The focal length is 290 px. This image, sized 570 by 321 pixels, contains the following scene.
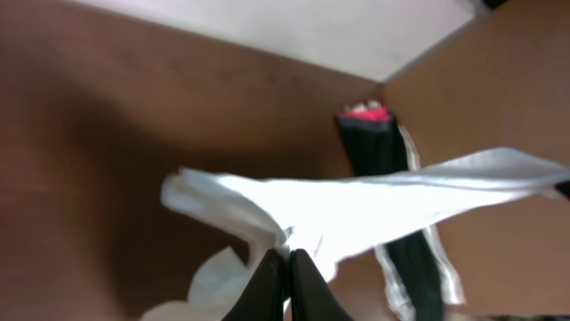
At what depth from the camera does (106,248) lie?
0.399m

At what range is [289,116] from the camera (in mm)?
734

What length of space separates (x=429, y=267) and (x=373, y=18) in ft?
2.250

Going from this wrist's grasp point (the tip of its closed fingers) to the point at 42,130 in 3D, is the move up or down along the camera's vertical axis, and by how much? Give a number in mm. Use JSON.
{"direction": "up", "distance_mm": 77}

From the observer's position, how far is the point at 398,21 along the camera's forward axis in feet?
2.628

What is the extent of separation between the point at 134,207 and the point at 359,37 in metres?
0.722

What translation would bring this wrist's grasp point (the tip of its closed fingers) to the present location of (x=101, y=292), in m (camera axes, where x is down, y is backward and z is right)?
(0.138, -0.281, -0.243)

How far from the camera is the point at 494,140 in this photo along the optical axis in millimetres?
816

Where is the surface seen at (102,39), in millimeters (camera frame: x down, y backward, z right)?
(-220, -519, -334)

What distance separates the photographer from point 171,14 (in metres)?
0.583

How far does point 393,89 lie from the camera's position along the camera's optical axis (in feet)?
3.503

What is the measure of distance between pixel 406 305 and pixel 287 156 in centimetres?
46.0

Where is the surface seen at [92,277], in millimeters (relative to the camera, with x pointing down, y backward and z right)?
(154, -377, -257)

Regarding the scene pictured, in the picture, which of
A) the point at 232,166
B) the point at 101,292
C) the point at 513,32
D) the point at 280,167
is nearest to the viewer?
the point at 101,292

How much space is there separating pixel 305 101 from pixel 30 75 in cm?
57.1

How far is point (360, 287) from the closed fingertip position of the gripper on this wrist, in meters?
0.627

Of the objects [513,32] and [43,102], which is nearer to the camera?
[43,102]

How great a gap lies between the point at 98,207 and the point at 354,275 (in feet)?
1.710

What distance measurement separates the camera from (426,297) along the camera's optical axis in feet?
2.368

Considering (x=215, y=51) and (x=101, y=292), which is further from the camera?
(x=215, y=51)

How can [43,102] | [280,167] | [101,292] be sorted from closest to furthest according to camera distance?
1. [101,292]
2. [43,102]
3. [280,167]

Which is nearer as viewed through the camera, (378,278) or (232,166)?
(232,166)

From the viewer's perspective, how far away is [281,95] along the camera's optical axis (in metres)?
0.750

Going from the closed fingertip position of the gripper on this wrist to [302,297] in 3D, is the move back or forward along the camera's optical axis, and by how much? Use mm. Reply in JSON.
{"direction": "back", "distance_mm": 32}

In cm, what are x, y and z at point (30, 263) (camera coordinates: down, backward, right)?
(12.5, -34.8, -31.2)

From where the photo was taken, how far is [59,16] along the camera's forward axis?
0.489 m

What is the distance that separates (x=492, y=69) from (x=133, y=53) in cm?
92.5
